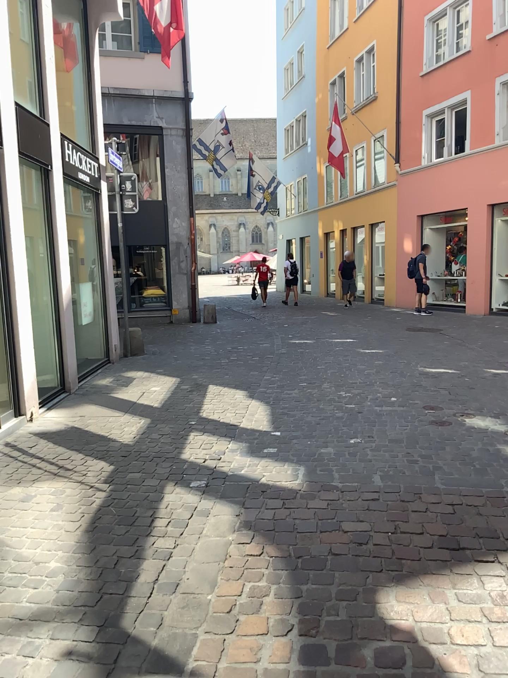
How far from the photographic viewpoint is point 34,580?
2420 mm

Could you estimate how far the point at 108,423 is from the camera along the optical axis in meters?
4.84

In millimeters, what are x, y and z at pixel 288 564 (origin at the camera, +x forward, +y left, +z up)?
(2488, -147, -999)

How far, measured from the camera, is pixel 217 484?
11.3 feet

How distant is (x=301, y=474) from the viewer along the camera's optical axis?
356cm

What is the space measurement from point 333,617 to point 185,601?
23.5 inches

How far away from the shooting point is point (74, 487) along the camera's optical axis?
136 inches

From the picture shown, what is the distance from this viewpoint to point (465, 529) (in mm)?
2730

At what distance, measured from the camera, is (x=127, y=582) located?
2418 millimetres

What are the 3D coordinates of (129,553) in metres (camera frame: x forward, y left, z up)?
(2.65, 0.59, -1.02)

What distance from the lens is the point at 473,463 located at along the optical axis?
3625 mm

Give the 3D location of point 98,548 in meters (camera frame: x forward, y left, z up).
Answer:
(2.70, 0.75, -1.01)

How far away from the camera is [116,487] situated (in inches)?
136

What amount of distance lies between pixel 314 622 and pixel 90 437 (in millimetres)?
2851

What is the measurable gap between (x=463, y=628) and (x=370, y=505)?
1047 millimetres

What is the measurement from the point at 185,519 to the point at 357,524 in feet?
2.95
